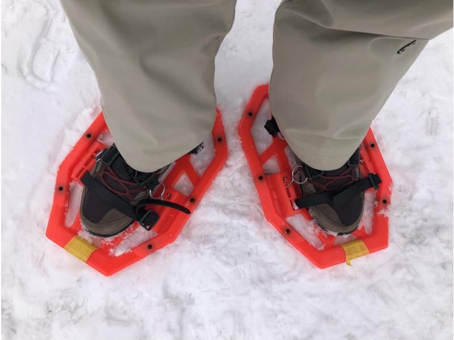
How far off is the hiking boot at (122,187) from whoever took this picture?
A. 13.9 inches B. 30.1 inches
B
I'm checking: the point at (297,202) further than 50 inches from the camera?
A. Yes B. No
B
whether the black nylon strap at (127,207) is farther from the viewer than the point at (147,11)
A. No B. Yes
B
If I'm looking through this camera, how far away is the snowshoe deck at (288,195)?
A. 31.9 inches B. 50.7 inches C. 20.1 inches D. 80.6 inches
A
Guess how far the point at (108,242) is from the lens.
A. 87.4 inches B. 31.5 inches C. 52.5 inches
B
